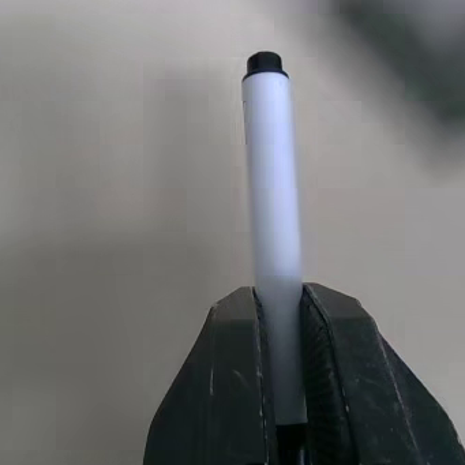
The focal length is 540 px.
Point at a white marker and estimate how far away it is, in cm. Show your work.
Location: (272, 227)
Edges: (264, 52), (288, 423)
Size in the image = √((288 - 264)² + (423 - 52)²) = 372 px
Real size ≈ 6.4 cm
Distance from the camera = focal length × real size / size in the image = 540 × 6.4 / 372 = 9.3 cm
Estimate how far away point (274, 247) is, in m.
0.091
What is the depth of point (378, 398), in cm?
6.4
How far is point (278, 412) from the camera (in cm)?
8.2
